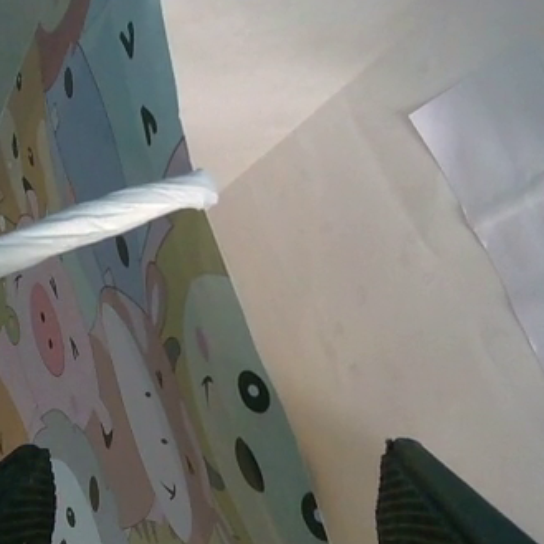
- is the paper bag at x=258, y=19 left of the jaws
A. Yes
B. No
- B
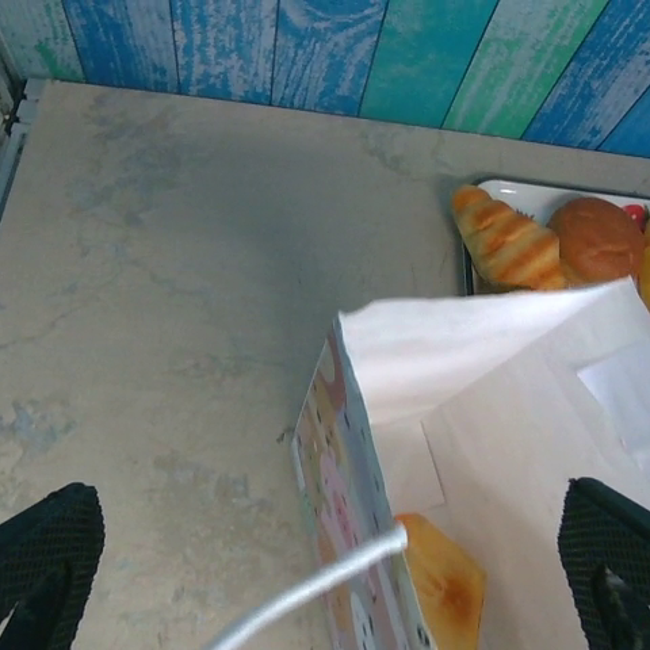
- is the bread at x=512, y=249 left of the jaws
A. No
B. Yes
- A
